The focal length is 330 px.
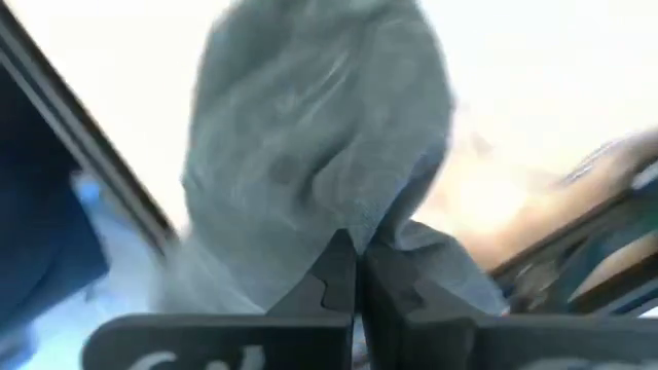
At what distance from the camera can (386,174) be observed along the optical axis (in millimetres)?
107

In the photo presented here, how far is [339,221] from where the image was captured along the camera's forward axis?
0.112 meters

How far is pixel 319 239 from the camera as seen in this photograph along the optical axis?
12.1 cm

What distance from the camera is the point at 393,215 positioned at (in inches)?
3.98

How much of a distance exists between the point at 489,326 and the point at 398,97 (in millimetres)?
99

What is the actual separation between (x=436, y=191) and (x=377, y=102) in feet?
0.465

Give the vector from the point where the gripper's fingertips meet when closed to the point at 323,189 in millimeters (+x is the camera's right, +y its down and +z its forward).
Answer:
(-12, -17, 15)

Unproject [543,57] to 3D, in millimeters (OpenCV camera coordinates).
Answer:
(148, -88, 227)

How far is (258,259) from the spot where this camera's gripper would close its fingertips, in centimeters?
5.4

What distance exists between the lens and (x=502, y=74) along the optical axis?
9.08 inches

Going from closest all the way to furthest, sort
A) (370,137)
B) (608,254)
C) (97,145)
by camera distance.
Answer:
(370,137), (608,254), (97,145)

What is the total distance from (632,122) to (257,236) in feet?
0.871

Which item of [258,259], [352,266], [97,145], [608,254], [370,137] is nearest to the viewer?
[352,266]

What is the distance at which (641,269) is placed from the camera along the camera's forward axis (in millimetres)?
220

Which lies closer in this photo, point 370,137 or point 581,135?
point 370,137

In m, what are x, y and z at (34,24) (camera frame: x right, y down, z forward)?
(-0.219, -0.120, 0.247)

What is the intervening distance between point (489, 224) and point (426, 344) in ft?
0.731

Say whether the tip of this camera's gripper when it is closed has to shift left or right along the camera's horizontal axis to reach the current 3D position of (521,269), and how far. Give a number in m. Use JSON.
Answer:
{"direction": "right", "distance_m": 0.126}

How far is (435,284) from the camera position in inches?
2.60

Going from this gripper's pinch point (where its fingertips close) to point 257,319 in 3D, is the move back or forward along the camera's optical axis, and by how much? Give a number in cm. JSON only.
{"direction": "back", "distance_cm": 7.4}

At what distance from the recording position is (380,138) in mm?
117

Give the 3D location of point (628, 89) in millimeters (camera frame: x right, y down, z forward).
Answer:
(207, -65, 227)

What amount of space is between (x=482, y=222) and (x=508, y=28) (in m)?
0.137

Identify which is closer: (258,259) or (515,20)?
(258,259)

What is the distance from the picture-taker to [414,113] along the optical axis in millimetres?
117

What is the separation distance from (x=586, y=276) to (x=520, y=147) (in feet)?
0.310

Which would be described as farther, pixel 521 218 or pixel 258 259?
pixel 521 218
